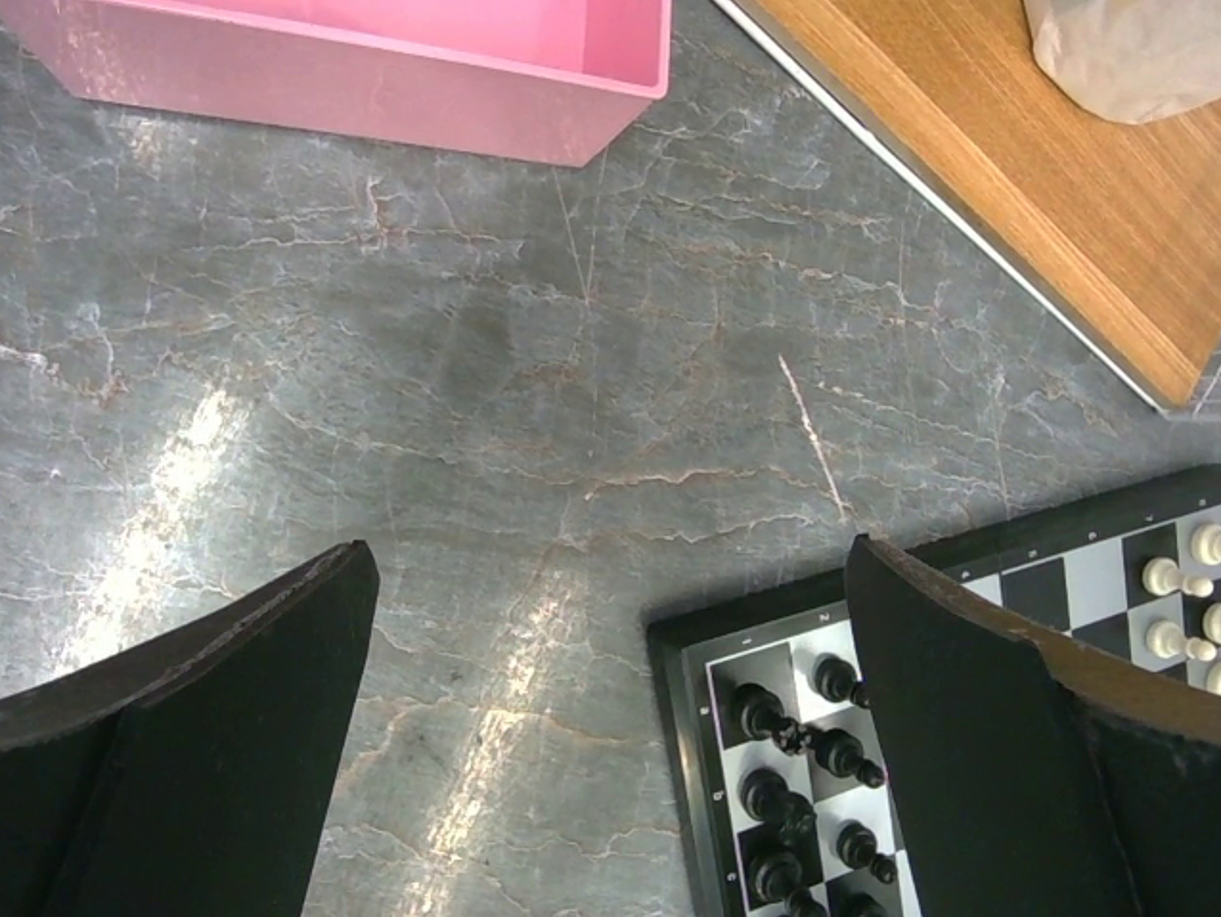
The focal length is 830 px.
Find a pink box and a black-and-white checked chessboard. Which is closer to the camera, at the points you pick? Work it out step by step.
Pink box: at (490, 75), depth ≈ 19.7 cm
Black-and-white checked chessboard: at (1055, 563), depth ≈ 33.2 cm
Compare the depths: 19.7 < 33.2
Closer: pink box
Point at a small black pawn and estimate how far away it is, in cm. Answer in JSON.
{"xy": [858, 841], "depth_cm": 30.4}
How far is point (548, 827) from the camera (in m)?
0.287
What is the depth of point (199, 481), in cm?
24.4
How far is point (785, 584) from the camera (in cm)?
30.8
